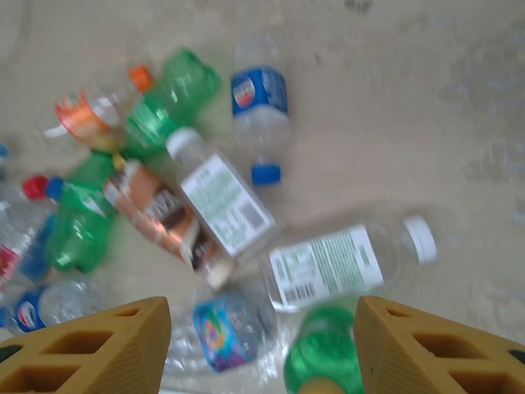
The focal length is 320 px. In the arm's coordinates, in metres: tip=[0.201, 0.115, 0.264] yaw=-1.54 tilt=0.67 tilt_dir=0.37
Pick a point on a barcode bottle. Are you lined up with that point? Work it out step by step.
Barcode bottle: at (323, 266)
Spot straight below the gripper: (323, 267)
Offset right in the image ≈ 0.001 m
Offset up in the image ≈ 0.000 m
Image right, in the arm's axes = (cos(yaw), sin(yaw)) = (cos(-1.54), sin(-1.54)) = (0.031, -1.000)
Image up, in the arm's axes = (-sin(yaw), cos(yaw)) = (1.000, 0.031)
Move = offset right × image right + offset up × image up = 0.001 × (0.031, -1.000) + 0.000 × (1.000, 0.031) = (0.000, -0.001) m
Target = tip + move = (0.201, 0.115) + (0.000, -0.001) = (0.201, 0.114) m
Distance to move = √(0.000² + (-0.001)²) = 0.001 m
Lined up (within 0.02 m)? 0.001 < 0.02, so yes
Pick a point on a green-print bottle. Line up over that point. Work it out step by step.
Green-print bottle: at (225, 201)
Spot straight below the gripper: (323, 267)
Offset right in the image ≈ -0.095 m
Offset up in the image ≈ 0.063 m
Image right, in the arm's axes = (cos(yaw), sin(yaw)) = (cos(-1.54), sin(-1.54)) = (0.031, -1.000)
Image up, in the arm's axes = (-sin(yaw), cos(yaw)) = (1.000, 0.031)
Move = offset right × image right + offset up × image up = -0.095 × (0.031, -1.000) + 0.063 × (1.000, 0.031) = (0.060, 0.097) m
Target = tip + move = (0.201, 0.115) + (0.060, 0.097) = (0.261, 0.212) m
Distance to move = √(0.060² + 0.097²) = 0.114 m
Lined up before moving (within 0.02 m)? 0.114 ≥ 0.02, so no
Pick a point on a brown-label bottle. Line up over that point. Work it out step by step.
Brown-label bottle: at (156, 210)
Spot straight below the gripper: (323, 267)
Offset right in the image ≈ -0.165 m
Offset up in the image ≈ 0.054 m
Image right, in the arm's axes = (cos(yaw), sin(yaw)) = (cos(-1.54), sin(-1.54)) = (0.031, -1.000)
Image up, in the arm's axes = (-sin(yaw), cos(yaw)) = (1.000, 0.031)
Move = offset right × image right + offset up × image up = -0.165 × (0.031, -1.000) + 0.054 × (1.000, 0.031) = (0.049, 0.167) m
Target = tip + move = (0.201, 0.115) + (0.049, 0.167) = (0.250, 0.282) m
Distance to move = √(0.049² + 0.167²) = 0.174 m
Lined up before moving (within 0.02 m)? 0.174 ≥ 0.02, so no
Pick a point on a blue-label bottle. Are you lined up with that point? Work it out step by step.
Blue-label bottle: at (258, 98)
Spot straight below the gripper: (323, 267)
Offset right in the image ≈ -0.055 m
Offset up in the image ≈ 0.161 m
Image right, in the arm's axes = (cos(yaw), sin(yaw)) = (cos(-1.54), sin(-1.54)) = (0.031, -1.000)
Image up, in the arm's axes = (-sin(yaw), cos(yaw)) = (1.000, 0.031)
Move = offset right × image right + offset up × image up = -0.055 × (0.031, -1.000) + 0.161 × (1.000, 0.031) = (0.159, 0.060) m
Target = tip + move = (0.201, 0.115) + (0.159, 0.060) = (0.360, 0.175) m
Distance to move = √(0.159² + 0.060²) = 0.170 m
Lined up (within 0.02 m)? 0.170 ≥ 0.02, so no
